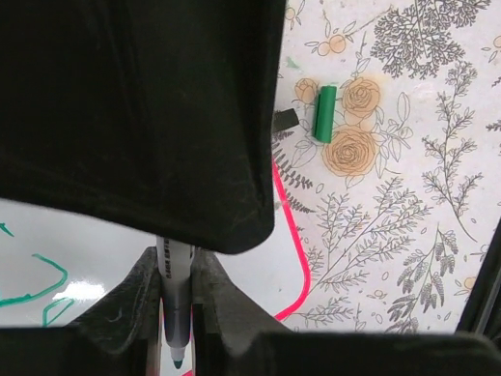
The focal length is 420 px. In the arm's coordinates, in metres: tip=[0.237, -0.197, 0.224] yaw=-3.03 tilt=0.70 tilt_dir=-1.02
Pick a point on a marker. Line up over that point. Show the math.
Marker: pixel (174, 253)
Going straight down, the gripper lands at: (272, 168)
Gap right in the picture ~ 0.011 m, after correcting for the viewing angle (in raw pixels, the point is left of the landing spot)
Gap up in the picture ~ 0.017 m, after correcting for the viewing angle (in raw pixels, the point is below the landing spot)
Picture right, in the arm's axes = (cos(yaw), sin(yaw)) = (cos(-3.03), sin(-3.03)) = (-0.994, -0.111)
Picture up, in the arm's axes = (-sin(yaw), cos(yaw)) = (0.111, -0.994)
Move = gap right * picture right + gap up * picture up = 0.011 * (-0.994, -0.111) + 0.017 * (0.111, -0.994) = (-0.009, -0.018) m
Goal = tip + move = (0.237, -0.197) + (-0.009, -0.018) = (0.228, -0.215) m
Length of the move = sqrt((-0.009)**2 + (-0.018)**2) = 0.02012 m
Lined up before moving (within 0.02 m)? 0.02012 >= 0.02, so no
